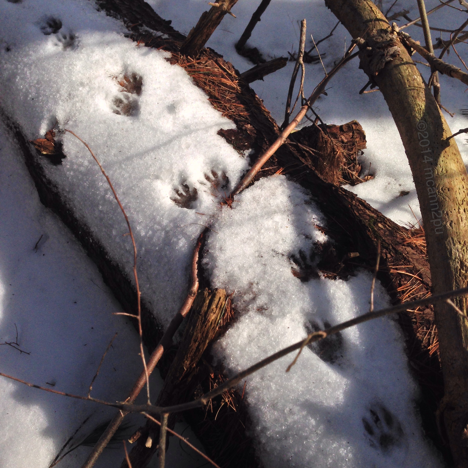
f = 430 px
Query: Is the spot at pixel (x=94, y=132) nearer the camera than the thin twig seen at (x=135, y=261) is?
Result: No
Query: Give me the depth of the spot at pixel (x=99, y=225).
Result: 104.2cm
Query: I want to know how far the spot at pixel (x=275, y=328) is from the camera.
Result: 92.1cm
Query: What depth would a depth sensor at the camera report for the spot at pixel (x=345, y=203)?
Result: 105.7cm
